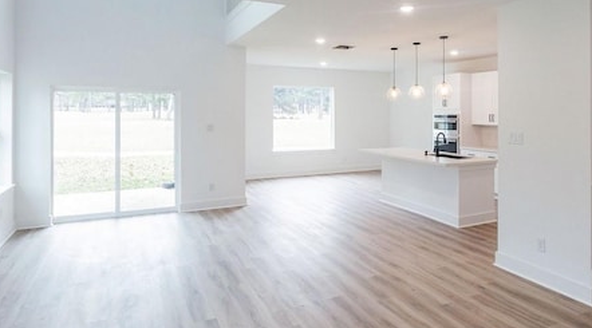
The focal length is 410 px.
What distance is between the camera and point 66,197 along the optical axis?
20.4ft

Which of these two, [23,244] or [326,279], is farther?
[23,244]

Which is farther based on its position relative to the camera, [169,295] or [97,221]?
[97,221]

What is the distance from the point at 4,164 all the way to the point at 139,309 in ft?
11.5

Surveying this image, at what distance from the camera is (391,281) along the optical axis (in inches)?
145

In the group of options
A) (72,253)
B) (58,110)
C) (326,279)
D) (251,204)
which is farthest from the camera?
(251,204)

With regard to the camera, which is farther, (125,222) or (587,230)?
(125,222)

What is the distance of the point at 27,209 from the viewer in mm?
5867

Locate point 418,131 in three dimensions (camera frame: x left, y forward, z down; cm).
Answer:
(-314, 1020, -82)

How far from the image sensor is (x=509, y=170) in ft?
12.4

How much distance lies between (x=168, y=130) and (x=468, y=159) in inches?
180

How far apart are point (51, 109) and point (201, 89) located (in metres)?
2.06

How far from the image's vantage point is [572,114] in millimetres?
3173

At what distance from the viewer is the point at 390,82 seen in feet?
36.6

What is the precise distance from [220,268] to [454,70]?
707cm

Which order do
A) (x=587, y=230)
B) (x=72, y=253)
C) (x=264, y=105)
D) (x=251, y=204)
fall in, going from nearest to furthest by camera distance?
1. (x=587, y=230)
2. (x=72, y=253)
3. (x=251, y=204)
4. (x=264, y=105)

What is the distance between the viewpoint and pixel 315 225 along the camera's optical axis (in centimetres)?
568

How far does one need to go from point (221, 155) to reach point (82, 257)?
9.02ft

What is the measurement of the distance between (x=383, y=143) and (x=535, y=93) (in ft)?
25.6

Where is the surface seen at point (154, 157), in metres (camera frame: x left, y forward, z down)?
(2.20, 6.62, -0.11)

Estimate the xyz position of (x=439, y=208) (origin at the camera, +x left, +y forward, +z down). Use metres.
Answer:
(-2.06, 5.73, 0.63)

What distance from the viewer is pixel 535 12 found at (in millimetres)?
3444

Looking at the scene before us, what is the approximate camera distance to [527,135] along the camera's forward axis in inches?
141
